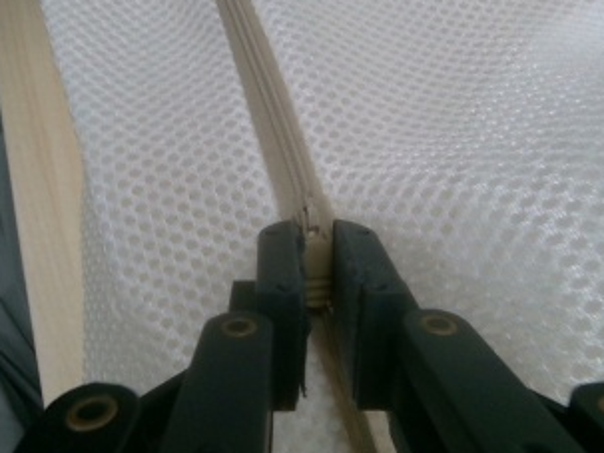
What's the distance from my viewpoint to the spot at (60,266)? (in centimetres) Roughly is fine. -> 15 centimetres.
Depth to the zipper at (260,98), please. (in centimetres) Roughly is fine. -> 12 centimetres.
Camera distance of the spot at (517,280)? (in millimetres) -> 95 millimetres.
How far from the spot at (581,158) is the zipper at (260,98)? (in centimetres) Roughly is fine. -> 9 centimetres.
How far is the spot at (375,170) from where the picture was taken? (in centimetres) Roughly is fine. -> 11 centimetres.
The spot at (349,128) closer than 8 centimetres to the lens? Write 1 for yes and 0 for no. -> 0
